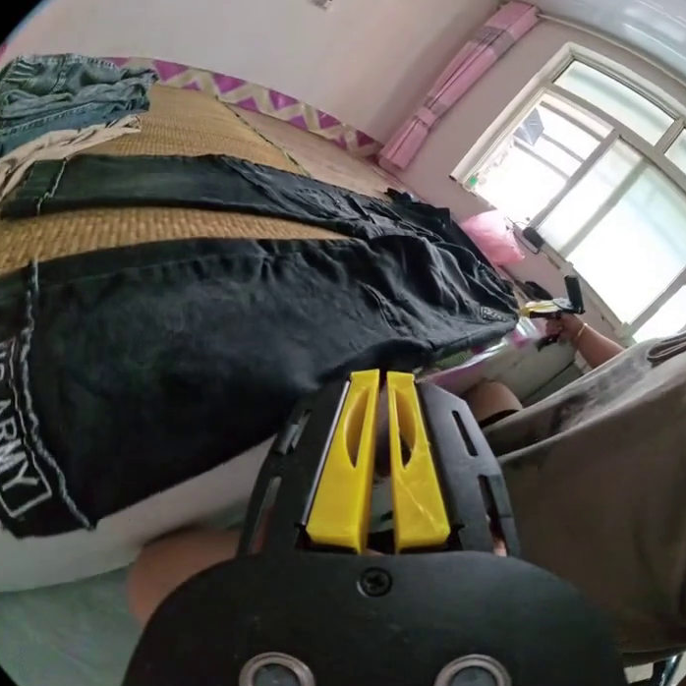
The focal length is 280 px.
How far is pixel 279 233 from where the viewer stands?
40.6 cm

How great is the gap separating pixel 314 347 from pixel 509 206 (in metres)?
3.011

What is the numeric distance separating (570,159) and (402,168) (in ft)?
6.027

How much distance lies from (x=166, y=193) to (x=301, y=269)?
0.772 ft

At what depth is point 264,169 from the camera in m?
0.588

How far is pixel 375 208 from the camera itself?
0.889 meters

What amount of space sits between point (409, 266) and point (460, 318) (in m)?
0.157

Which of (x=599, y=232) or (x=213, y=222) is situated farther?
(x=599, y=232)

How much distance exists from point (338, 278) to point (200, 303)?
0.186 meters

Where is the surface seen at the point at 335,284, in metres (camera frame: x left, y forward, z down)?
(0.010, 0.348, -0.074)

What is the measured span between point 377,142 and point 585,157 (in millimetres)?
2330

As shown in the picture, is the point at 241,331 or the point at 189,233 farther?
the point at 189,233

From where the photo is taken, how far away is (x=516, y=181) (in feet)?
7.307

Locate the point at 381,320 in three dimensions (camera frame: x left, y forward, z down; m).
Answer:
(-0.047, 0.338, -0.027)

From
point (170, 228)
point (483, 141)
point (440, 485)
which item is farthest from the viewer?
point (483, 141)

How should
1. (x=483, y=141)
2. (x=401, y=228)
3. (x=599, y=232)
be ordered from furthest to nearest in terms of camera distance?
(x=483, y=141), (x=599, y=232), (x=401, y=228)

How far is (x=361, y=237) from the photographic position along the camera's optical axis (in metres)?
0.582

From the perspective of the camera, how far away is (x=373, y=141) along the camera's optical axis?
2857mm

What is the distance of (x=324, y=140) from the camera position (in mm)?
2360

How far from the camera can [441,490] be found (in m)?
0.066

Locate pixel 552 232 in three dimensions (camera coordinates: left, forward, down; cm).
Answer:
(-191.8, 201.3, -110.4)

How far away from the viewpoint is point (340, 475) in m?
0.074

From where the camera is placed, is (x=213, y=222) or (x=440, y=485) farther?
(x=213, y=222)
